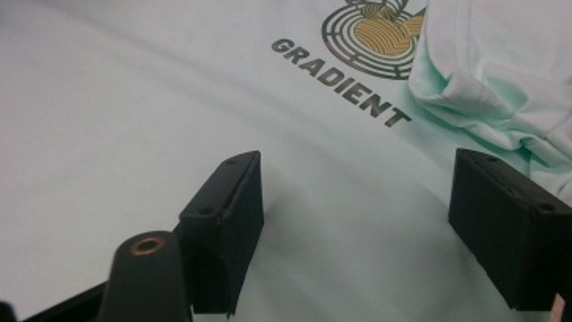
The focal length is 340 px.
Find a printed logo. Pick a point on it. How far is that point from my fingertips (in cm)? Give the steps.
Where the fingertips would meet: pixel (351, 169), depth ≈ 11.2 cm
Printed logo: pixel (370, 32), depth ≈ 15.0 cm
Forward = object depth - fingertip depth = 15.0 - 11.2 = 3.8 cm
Right of the fingertips ≈ 1.1 cm
Down from the fingertips ≈ -5.8 cm
Distance = √(forward² + right² + down²) = √(3.8² + 1.1² + (-5.8)²) = 7.0 cm
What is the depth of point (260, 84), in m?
0.136
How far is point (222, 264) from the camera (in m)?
0.063
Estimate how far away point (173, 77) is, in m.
0.139
